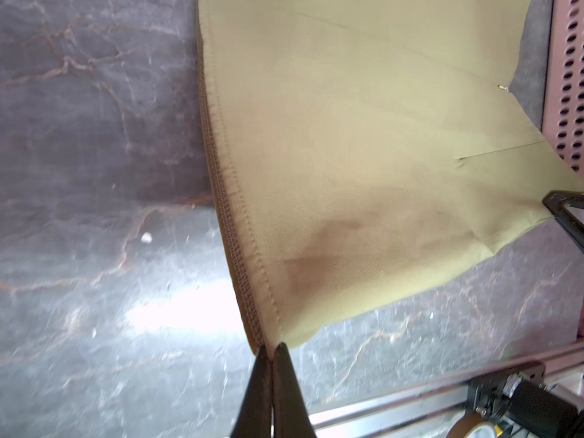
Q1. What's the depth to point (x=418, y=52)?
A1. 25.1 cm

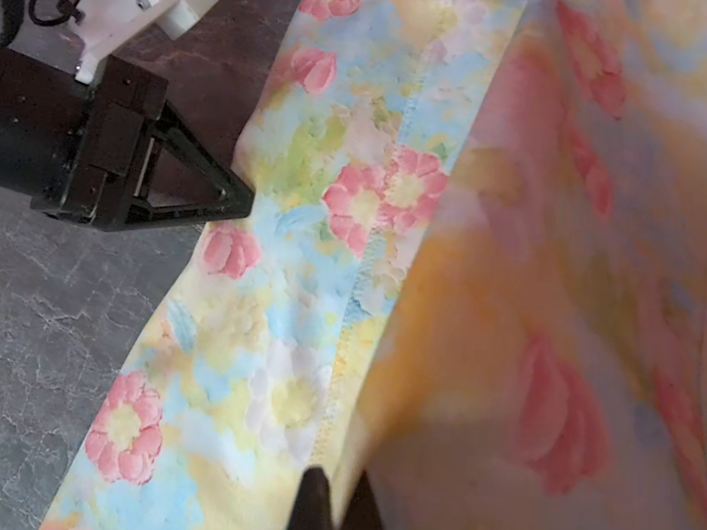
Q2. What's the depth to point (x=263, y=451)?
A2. 28.0 cm

